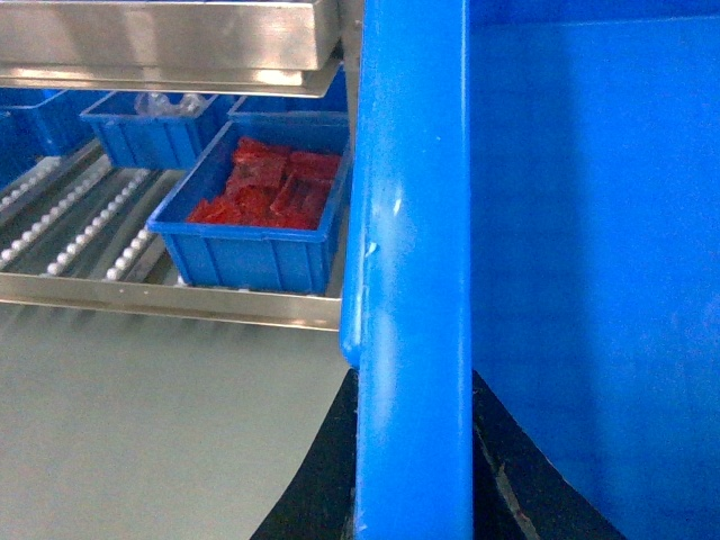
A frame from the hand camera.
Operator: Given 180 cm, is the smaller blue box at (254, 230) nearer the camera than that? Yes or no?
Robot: yes
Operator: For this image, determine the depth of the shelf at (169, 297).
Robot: ~100.5 cm
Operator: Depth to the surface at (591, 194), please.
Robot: ~23.4 cm
